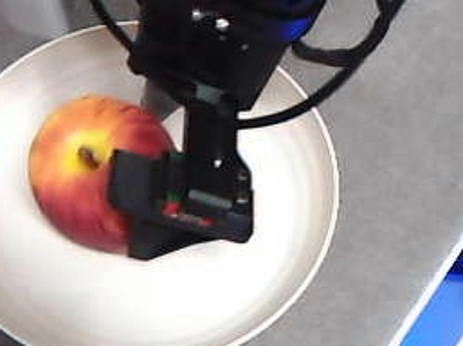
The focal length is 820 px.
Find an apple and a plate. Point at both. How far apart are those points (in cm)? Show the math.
Apple: pixel (78, 170), depth ≈ 37.9 cm
Plate: pixel (53, 314), depth ≈ 40.5 cm
Difference across the image ≈ 7.1 cm
Depth difference = 40.5 - 37.9 = 2.6 cm
Distance = sqrt(difference across the image^2 + depth difference^2) = sqrt(7.1^2 + 2.6^2) = 7.6 cm
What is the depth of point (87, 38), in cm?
45.8
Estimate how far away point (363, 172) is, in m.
0.459
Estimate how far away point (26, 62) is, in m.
0.447
